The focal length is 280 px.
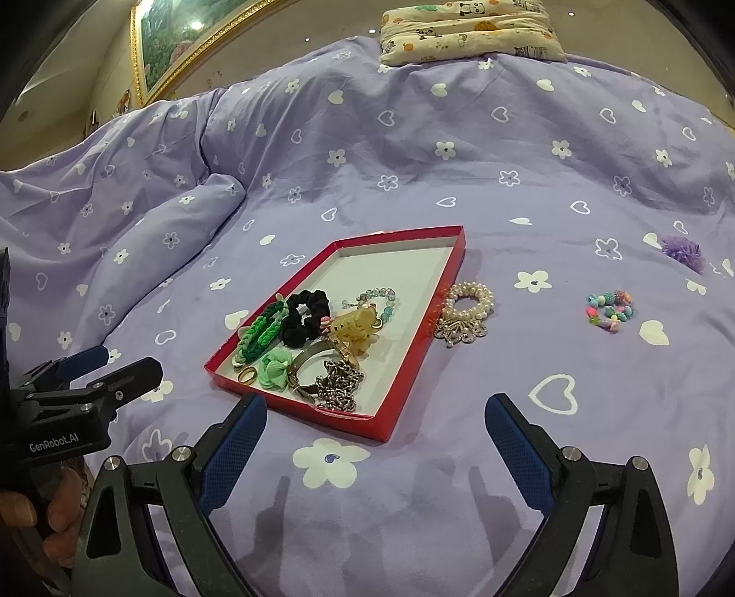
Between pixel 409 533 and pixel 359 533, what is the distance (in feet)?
0.077

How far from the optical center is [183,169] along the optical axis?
70.2 cm

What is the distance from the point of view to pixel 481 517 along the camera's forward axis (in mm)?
102

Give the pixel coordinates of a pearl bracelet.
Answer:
[466, 307]

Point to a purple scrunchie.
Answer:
[684, 253]

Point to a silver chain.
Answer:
(339, 383)

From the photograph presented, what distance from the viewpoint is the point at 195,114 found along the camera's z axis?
0.643 m

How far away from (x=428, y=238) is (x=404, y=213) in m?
0.133

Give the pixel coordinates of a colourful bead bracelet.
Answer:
(610, 311)

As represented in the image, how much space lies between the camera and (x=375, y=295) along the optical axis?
314 mm

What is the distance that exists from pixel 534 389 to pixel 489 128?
1.721 feet

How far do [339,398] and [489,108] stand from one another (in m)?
0.597

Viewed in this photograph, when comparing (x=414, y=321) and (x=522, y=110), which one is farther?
(x=522, y=110)

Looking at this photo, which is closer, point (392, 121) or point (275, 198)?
point (392, 121)

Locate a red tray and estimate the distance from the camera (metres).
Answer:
[415,358], 0.199 metres

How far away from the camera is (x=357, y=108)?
1.611ft

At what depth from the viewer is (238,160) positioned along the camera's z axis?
677 mm

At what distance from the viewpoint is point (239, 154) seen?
663 mm

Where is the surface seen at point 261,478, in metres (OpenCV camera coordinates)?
(-0.064, 0.093, 0.133)

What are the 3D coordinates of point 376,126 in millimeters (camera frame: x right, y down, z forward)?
(7, -397, 500)

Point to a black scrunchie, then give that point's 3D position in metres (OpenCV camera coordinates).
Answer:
(305,322), at (-0.069, 0.007, 0.283)

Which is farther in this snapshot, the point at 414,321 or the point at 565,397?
the point at 414,321

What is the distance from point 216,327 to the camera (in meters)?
0.342
